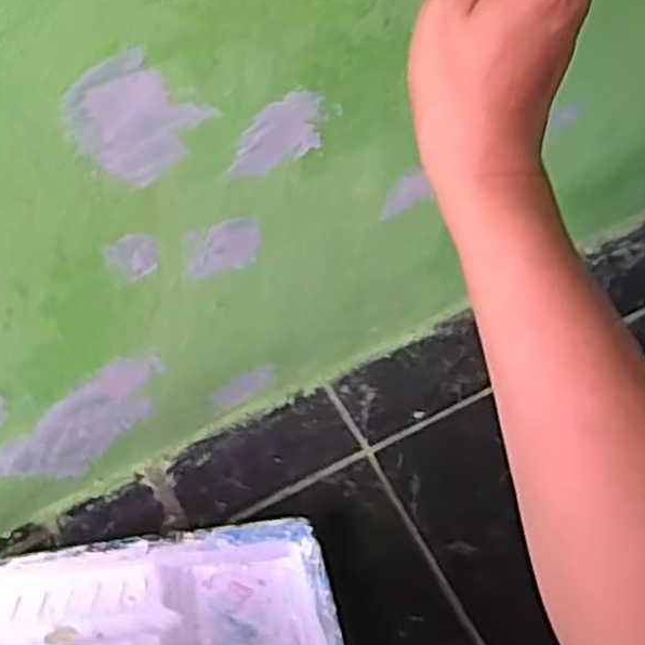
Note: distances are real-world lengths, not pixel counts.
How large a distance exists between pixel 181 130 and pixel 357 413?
0.437 metres

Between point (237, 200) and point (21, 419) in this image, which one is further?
point (21, 419)

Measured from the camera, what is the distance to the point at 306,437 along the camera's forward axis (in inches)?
30.58

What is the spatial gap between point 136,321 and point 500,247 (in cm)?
30.3

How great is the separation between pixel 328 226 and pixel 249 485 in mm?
285

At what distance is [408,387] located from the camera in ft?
2.680

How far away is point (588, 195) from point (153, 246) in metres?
0.495

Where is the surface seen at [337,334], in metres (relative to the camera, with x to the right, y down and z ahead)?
(0.010, 0.010, 0.764)

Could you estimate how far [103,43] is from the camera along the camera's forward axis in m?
0.346

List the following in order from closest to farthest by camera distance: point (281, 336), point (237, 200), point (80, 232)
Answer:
1. point (80, 232)
2. point (237, 200)
3. point (281, 336)

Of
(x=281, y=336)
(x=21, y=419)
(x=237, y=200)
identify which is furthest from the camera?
(x=281, y=336)

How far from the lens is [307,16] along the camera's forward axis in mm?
403

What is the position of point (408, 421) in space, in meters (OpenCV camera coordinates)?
(0.080, 0.095, 0.799)

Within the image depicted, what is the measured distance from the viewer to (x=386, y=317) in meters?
0.800

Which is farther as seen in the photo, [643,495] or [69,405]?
[69,405]

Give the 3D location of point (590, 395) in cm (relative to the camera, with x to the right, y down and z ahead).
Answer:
(10.4, 2.8, 32.9)

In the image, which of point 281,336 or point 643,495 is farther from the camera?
point 281,336

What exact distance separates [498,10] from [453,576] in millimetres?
555

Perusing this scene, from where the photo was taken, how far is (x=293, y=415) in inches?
31.41

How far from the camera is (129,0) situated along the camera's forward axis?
0.335m

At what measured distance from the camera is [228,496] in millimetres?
753

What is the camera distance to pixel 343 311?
2.394 feet
